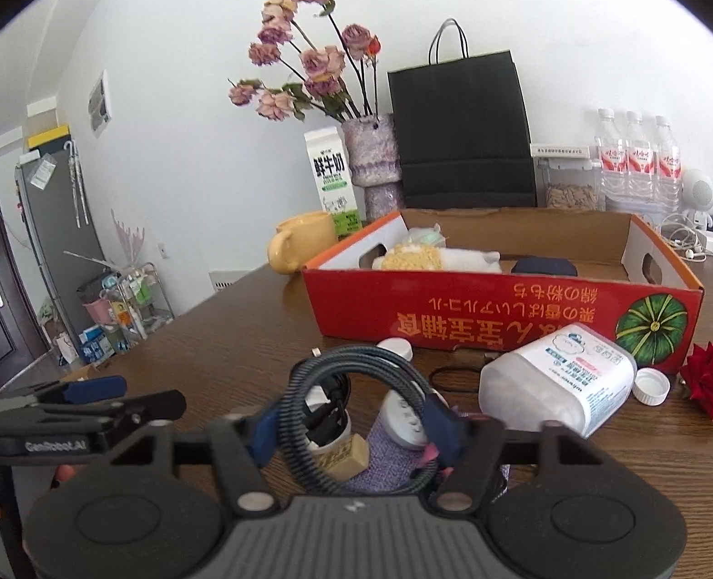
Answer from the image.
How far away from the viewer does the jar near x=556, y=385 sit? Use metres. about 0.144 metres
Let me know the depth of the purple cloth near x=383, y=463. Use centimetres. about 16.3 centimetres
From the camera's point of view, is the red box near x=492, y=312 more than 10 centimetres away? yep
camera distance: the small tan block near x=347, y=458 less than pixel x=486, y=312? yep
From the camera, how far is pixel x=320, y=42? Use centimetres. about 69.4 centimetres
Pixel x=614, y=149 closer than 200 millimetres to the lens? nope
